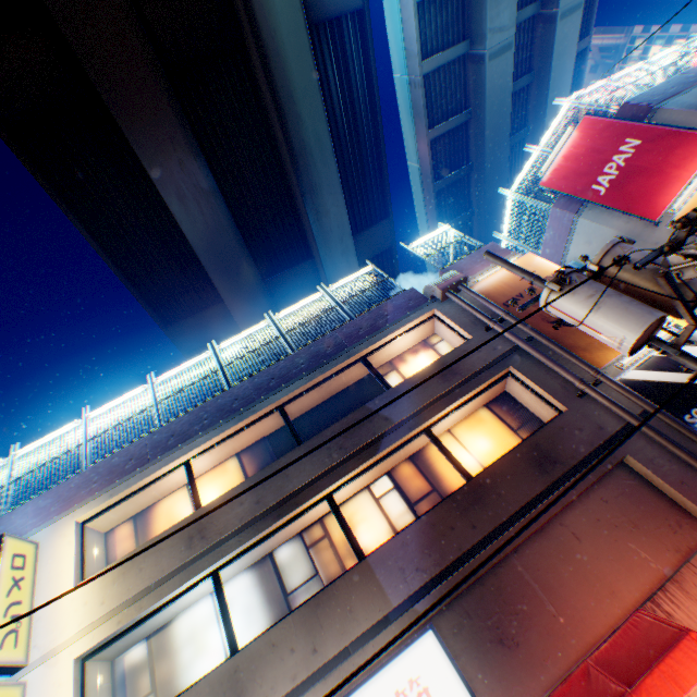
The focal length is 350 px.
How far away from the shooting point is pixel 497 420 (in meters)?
9.25

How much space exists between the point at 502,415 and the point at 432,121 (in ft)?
68.1

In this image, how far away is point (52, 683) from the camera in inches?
256

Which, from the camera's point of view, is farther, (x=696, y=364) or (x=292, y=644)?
(x=292, y=644)

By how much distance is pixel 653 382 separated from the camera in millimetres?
7816

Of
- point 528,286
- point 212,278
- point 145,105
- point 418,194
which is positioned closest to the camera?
point 528,286

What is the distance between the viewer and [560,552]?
6504 mm

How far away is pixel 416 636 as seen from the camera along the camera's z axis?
20.0ft

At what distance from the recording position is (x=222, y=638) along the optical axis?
729 centimetres

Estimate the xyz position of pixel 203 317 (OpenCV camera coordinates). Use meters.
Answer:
(-9.52, -2.03, 22.81)

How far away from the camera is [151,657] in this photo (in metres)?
7.33

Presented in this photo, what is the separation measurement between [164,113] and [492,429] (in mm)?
17870

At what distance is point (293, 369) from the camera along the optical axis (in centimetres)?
1055

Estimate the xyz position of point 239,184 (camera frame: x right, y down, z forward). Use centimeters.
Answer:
(-614, -919, 1955)

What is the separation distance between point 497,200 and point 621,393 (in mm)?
23227

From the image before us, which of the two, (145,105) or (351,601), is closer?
(351,601)

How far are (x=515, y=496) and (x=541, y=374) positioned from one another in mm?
3250

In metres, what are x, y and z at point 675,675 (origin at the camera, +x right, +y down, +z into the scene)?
(4.14, 4.14, 4.41)

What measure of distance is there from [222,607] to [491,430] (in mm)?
7255

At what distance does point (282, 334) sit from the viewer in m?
25.2

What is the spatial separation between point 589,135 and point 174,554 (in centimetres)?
1807

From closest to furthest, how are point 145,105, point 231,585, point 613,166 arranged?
point 231,585
point 613,166
point 145,105

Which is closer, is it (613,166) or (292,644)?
(292,644)
